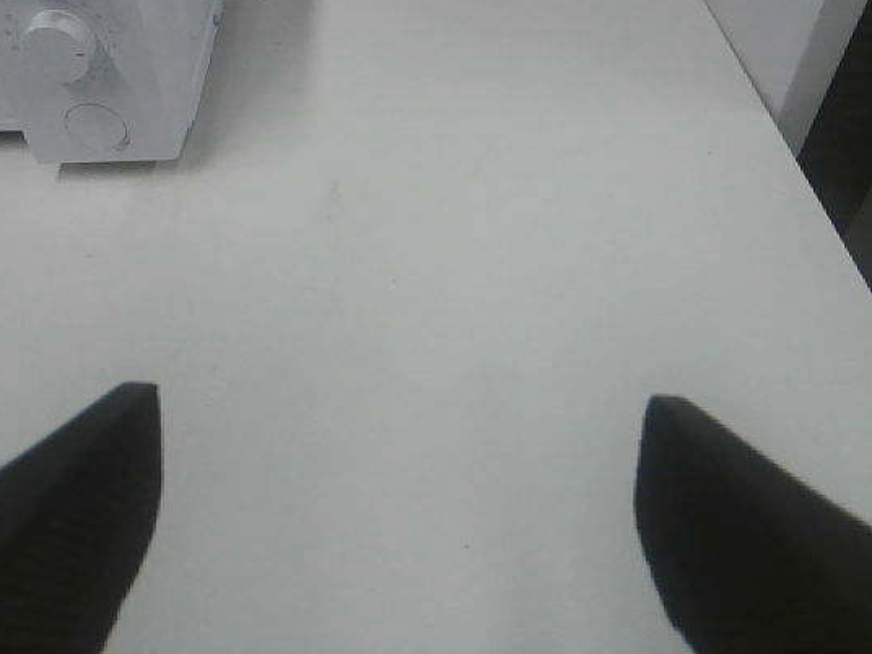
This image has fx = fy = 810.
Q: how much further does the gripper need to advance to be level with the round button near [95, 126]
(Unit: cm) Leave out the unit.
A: 39.3
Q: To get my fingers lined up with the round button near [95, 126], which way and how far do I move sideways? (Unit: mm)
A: 184 left
